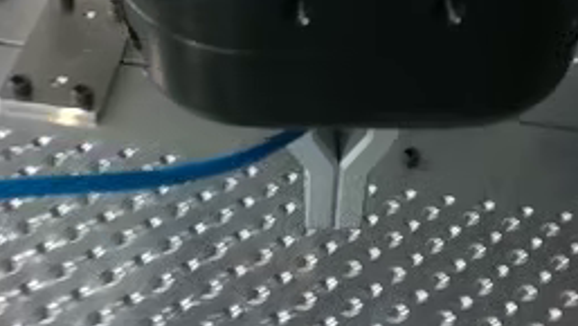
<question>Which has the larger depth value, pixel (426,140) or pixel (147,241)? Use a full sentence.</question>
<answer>Of pixel (426,140) and pixel (147,241), the more distant from the viewpoint is pixel (426,140).</answer>
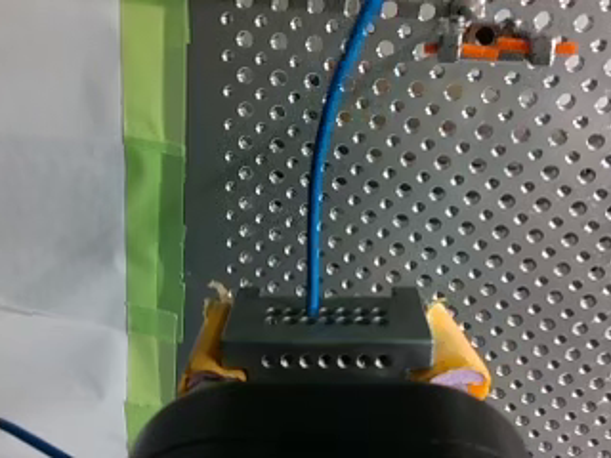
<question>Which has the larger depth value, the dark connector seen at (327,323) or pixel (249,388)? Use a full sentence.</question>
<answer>Of the dark connector seen at (327,323) and pixel (249,388), the more distant from the viewpoint is the dark connector seen at (327,323).</answer>
